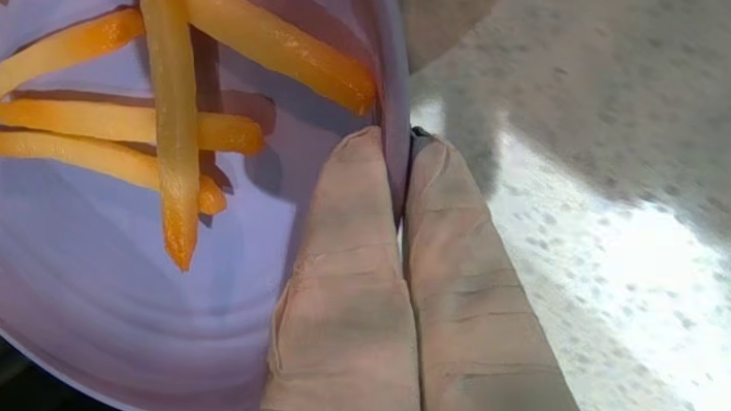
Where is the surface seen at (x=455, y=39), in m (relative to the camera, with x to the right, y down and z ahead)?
(0.025, -0.047, 0.188)

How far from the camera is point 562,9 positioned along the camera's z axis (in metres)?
0.17

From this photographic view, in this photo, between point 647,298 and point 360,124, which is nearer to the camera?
point 360,124

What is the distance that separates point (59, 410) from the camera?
0.812ft

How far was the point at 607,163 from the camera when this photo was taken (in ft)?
0.60

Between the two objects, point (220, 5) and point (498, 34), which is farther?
point (498, 34)

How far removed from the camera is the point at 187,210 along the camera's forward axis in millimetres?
143

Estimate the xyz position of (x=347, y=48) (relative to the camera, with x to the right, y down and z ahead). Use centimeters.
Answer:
(-0.4, -3.1, 12.9)

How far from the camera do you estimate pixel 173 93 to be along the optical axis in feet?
0.43

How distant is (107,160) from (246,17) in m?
0.06

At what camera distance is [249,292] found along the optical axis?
0.17 m

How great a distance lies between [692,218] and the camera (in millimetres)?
180

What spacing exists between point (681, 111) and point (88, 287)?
169 mm

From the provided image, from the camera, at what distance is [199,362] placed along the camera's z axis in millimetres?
180

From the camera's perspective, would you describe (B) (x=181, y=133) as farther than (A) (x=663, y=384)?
No

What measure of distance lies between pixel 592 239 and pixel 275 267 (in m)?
0.09

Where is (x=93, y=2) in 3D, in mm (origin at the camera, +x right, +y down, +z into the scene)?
(-69, -51, 163)

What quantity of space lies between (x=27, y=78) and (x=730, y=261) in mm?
189

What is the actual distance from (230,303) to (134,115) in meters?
0.06

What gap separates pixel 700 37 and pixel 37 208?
18.5cm

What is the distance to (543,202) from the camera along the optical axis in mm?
198
